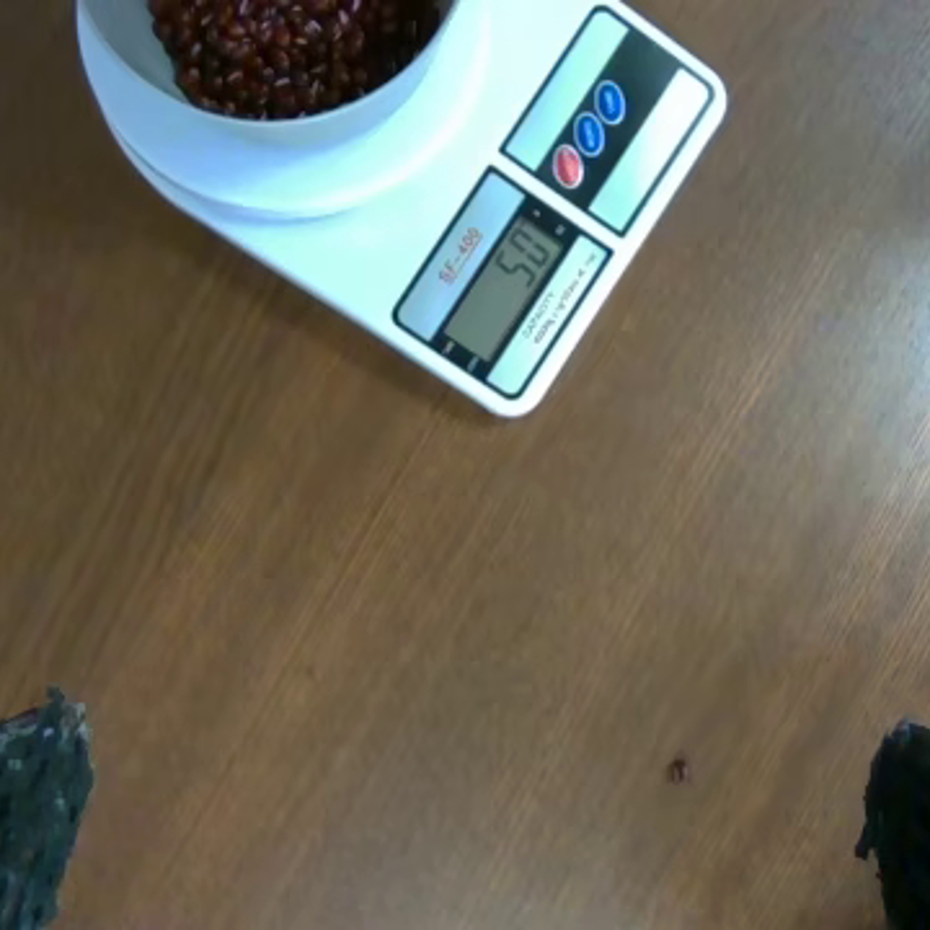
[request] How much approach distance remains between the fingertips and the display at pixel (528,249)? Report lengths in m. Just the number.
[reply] 0.24
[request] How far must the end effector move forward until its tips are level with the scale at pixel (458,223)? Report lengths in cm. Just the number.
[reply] 24
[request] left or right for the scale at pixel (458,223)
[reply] left
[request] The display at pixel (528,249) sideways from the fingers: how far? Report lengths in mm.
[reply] 13 to the right
